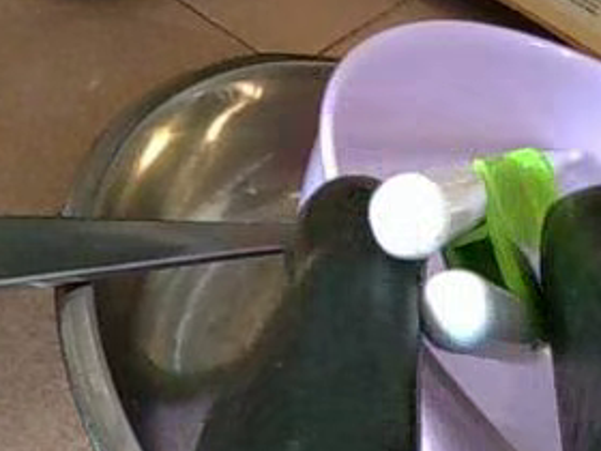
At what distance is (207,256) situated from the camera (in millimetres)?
171

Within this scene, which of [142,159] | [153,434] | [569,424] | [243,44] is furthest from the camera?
[243,44]

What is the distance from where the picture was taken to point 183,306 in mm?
182

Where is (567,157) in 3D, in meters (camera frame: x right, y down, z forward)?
(0.074, -0.018, 0.231)

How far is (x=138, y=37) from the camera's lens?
0.841ft

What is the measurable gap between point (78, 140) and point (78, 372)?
0.082 metres

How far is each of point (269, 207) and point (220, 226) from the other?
0.068ft

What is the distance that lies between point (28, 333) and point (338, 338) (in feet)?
0.367

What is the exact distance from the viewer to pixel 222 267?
19.6 centimetres

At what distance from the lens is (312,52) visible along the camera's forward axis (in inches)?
11.34

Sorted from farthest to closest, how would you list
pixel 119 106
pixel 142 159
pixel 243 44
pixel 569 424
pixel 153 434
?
pixel 243 44 > pixel 119 106 > pixel 142 159 > pixel 153 434 > pixel 569 424

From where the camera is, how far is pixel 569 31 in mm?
326

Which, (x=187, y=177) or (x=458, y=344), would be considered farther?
(x=187, y=177)

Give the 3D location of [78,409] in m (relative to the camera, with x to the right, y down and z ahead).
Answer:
(-0.036, 0.030, 0.148)

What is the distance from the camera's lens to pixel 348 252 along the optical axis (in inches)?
3.36

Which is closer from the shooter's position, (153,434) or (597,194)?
(597,194)

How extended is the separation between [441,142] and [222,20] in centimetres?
10.0

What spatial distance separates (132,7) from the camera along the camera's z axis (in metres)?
0.267

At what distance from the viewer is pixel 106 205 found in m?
0.177

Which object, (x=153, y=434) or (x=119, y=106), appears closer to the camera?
(x=153, y=434)

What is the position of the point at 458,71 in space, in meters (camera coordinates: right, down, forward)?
(0.040, -0.039, 0.213)

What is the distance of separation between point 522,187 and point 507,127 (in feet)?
0.398

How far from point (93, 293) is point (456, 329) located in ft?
0.301
